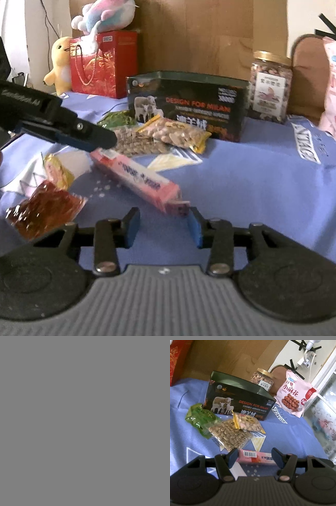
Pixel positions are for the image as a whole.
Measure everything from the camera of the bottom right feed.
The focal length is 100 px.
For this image, is the point at x=301, y=502 less than 15 mm away from the camera? Return a boolean.
False
The nut packet located at x=249, y=423 or the green packet located at x=200, y=418, which one's closer?
green packet
From this vantage point, how far off is the dark box located at x=241, y=401 in mm? Just the number.
239
How much more distant than the seed packet located at x=229, y=434 is the point at x=256, y=364 in mm? Just the number.
222
In this photo, does the point at x=181, y=429 lie less than 330 mm from the point the shot was taken from? Return a boolean.
True
